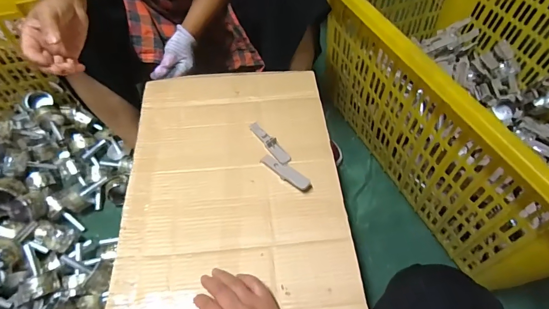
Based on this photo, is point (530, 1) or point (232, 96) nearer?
point (232, 96)

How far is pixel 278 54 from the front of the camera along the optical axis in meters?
0.808

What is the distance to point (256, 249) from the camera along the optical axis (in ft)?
1.665

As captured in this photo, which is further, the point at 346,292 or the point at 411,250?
the point at 411,250

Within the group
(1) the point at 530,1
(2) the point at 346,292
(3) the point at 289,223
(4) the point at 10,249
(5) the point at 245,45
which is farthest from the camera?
(1) the point at 530,1

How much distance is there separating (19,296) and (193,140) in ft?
1.502

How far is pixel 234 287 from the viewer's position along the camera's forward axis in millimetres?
435

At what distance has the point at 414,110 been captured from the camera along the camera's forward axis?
68.8 cm

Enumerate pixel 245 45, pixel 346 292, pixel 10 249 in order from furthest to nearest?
pixel 245 45 > pixel 10 249 > pixel 346 292

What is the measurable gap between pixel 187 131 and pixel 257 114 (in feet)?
0.441

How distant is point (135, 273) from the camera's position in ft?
1.589

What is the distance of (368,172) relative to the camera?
3.064 ft

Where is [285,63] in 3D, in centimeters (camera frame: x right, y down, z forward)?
(2.6, -21.2, 79.8)

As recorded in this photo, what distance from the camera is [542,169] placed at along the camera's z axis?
1.480 feet

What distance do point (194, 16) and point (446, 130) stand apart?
575 mm

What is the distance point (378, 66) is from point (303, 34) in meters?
0.177

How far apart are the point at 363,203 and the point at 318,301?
447 mm

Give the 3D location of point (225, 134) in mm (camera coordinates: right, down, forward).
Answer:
(-90, -37, 628)

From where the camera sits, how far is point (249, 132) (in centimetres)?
62.5

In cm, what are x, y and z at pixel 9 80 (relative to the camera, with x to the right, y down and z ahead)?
(-67.3, -18.9, 87.4)

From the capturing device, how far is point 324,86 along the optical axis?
106.7 centimetres
